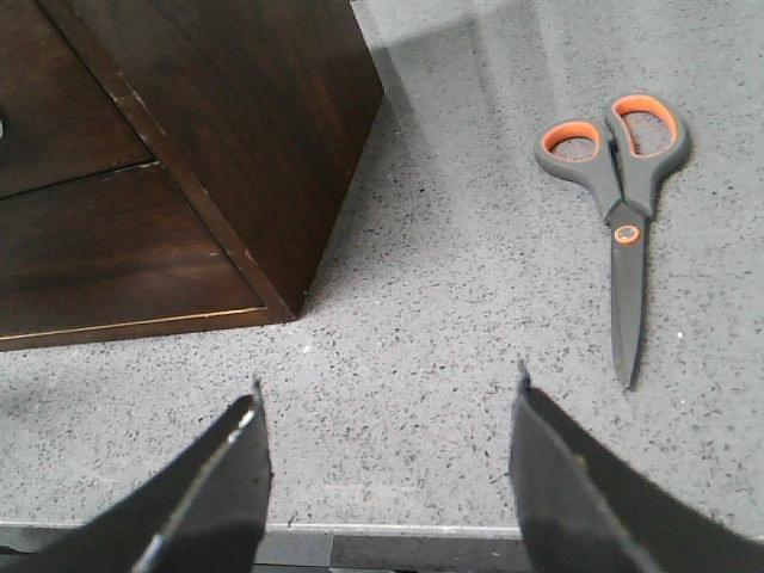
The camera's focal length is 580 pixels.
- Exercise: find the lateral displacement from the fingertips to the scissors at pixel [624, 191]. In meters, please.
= right 0.123
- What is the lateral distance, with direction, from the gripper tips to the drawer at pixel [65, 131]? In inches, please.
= left 5.4
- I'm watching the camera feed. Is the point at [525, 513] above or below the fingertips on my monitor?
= below
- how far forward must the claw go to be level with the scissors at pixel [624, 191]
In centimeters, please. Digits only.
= 19.3
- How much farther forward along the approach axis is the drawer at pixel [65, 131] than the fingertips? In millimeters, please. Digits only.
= 163
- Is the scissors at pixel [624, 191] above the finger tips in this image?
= yes
